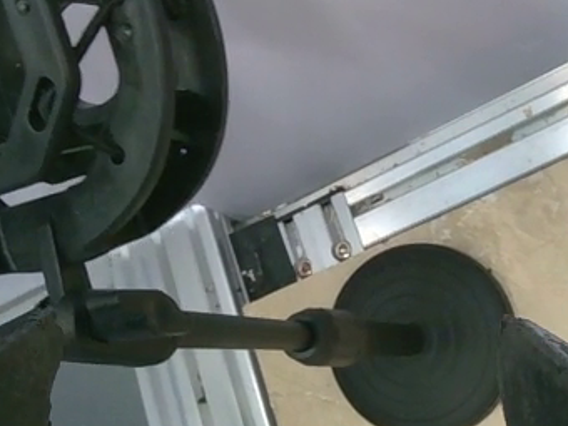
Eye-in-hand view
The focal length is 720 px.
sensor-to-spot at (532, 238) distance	391 millimetres
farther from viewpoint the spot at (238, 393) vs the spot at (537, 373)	the spot at (238, 393)
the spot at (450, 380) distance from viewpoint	385 millimetres
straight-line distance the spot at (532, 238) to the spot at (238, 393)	207 millimetres
